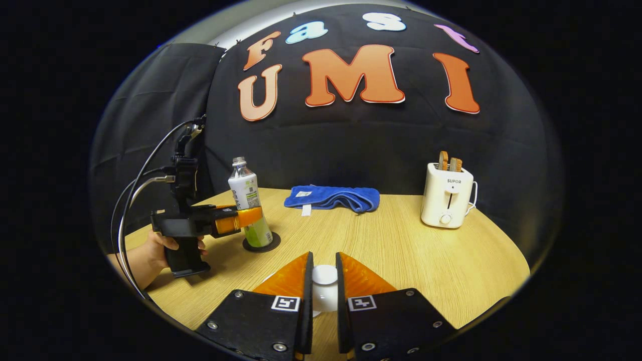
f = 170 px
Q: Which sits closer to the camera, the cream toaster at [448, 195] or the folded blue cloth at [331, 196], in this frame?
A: the cream toaster
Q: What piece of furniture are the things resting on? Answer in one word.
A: Table
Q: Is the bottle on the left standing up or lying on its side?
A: It is standing upright.
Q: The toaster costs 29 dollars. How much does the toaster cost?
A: 29 dollars
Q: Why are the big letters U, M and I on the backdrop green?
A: The letters U, M and I are actually orange, not green.
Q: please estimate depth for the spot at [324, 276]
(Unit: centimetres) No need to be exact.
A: about 11 centimetres
